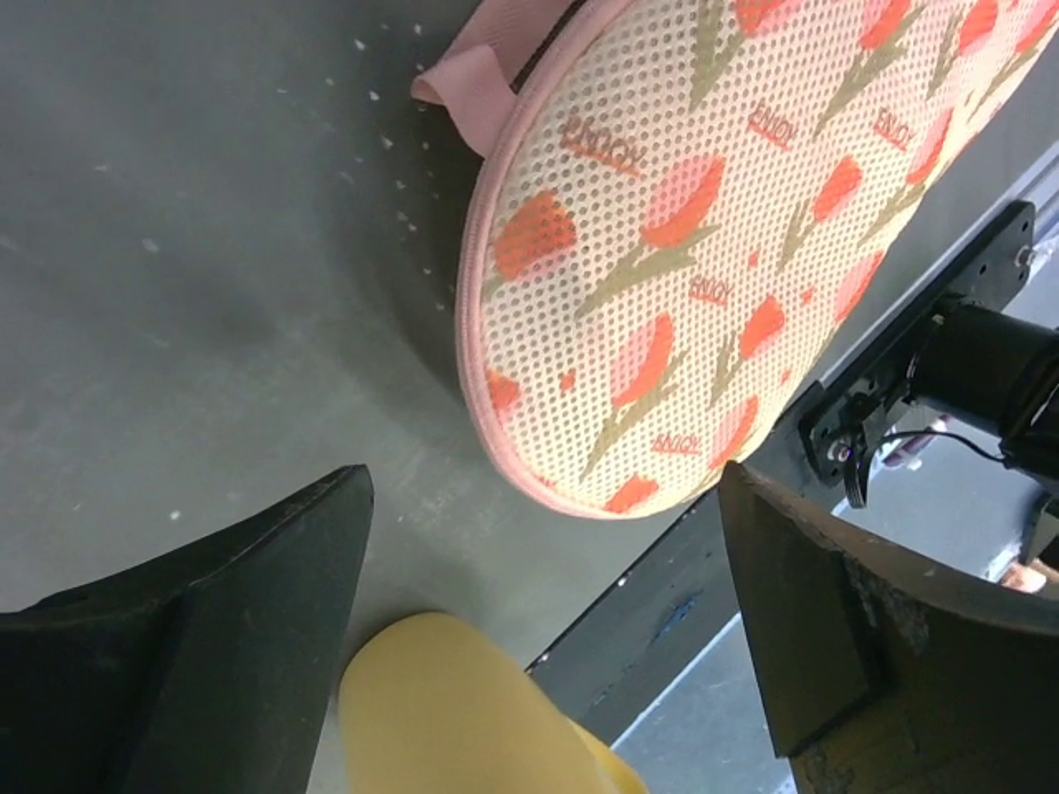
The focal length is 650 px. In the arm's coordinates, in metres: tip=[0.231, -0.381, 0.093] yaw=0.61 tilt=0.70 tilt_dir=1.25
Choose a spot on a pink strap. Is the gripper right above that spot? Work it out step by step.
Pink strap: at (472, 78)
Where the gripper would land: (476, 424)
Offset right in the image ≈ 0.016 m
Offset up in the image ≈ 0.084 m
Image right, in the arm's axes = (cos(yaw), sin(yaw)) = (cos(0.61), sin(0.61)) = (0.820, 0.573)
Image up, in the arm's axes = (-sin(yaw), cos(yaw)) = (-0.573, 0.820)
Move = offset right * image right + offset up * image up = 0.016 * (0.820, 0.573) + 0.084 * (-0.573, 0.820) = (-0.035, 0.078) m
Target = tip + move = (0.231, -0.381) + (-0.035, 0.078) = (0.196, -0.303) m
Length of the move = sqrt((-0.035)^2 + 0.078^2) = 0.085 m
Lined up (within 0.02 m)? 0.085 >= 0.02, so no
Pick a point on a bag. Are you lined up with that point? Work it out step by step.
Bag: at (707, 169)
Where the gripper would land: (476, 424)
Offset right in the image ≈ 0.066 m
Offset up in the image ≈ 0.061 m
Image right, in the arm's axes = (cos(yaw), sin(yaw)) = (cos(0.61), sin(0.61)) = (0.820, 0.573)
Image up, in the arm's axes = (-sin(yaw), cos(yaw)) = (-0.573, 0.820)
Move = offset right * image right + offset up * image up = 0.066 * (0.820, 0.573) + 0.061 * (-0.573, 0.820) = (0.019, 0.088) m
Target = tip + move = (0.231, -0.381) + (0.019, 0.088) = (0.250, -0.293) m
Length of the move = sqrt(0.019^2 + 0.088^2) = 0.090 m
Lined up (within 0.02 m)? 0.090 >= 0.02, so no
